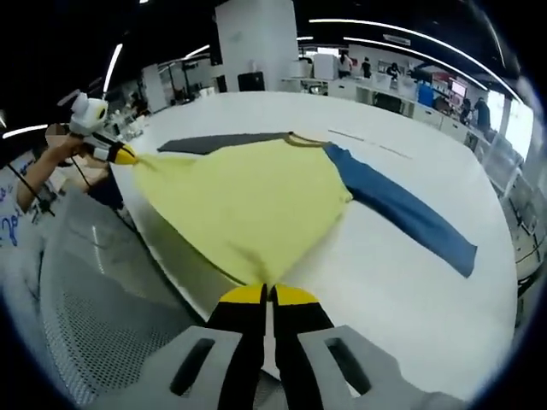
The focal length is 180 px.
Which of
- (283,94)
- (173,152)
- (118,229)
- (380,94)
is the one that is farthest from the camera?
(380,94)

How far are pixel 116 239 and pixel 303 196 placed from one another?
38.2cm

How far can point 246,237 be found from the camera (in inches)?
9.29

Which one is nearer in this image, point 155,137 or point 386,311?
point 386,311

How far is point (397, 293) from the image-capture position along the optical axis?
0.546 feet

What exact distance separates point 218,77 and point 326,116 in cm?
352.8

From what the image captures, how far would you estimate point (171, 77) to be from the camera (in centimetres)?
464.8

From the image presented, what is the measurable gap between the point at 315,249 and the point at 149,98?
23.686 ft

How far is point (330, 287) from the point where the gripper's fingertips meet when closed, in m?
0.098

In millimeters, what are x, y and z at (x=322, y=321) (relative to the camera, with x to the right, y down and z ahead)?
(24, 54, 69)

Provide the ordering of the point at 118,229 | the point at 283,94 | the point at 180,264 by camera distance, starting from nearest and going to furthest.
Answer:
the point at 180,264 < the point at 118,229 < the point at 283,94

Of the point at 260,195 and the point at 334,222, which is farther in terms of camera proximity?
the point at 260,195

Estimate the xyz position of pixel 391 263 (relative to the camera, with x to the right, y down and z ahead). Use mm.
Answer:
(167, 79, 199)

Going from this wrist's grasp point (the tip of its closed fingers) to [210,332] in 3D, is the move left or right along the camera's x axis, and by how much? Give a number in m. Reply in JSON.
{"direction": "left", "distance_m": 0.036}

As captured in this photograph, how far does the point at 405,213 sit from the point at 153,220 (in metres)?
0.462

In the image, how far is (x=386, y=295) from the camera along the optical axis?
0.555 ft

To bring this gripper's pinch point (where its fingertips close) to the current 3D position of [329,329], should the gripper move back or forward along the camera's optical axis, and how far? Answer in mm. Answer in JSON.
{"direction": "back", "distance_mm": 66}

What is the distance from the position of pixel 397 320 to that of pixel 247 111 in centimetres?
88.3

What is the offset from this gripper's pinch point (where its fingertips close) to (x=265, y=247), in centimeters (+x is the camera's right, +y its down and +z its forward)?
(-1.7, -0.2, 10.0)

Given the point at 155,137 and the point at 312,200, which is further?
the point at 155,137

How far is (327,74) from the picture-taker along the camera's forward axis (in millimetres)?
1882

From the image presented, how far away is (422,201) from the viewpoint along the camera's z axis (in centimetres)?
27.2

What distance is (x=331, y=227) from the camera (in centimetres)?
25.4

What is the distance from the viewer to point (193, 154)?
47.7 cm

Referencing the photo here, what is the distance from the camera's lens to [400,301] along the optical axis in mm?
158

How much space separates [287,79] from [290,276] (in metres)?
3.067

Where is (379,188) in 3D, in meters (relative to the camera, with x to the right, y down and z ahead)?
(0.209, -0.034, 0.301)
